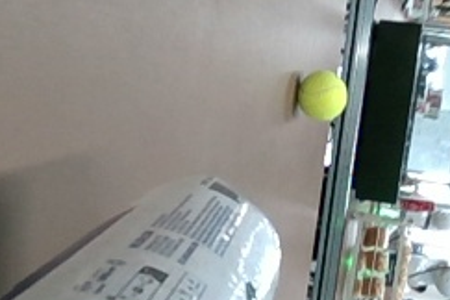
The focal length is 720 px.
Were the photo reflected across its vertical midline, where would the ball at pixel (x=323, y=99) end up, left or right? left
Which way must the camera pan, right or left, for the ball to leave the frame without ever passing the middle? left
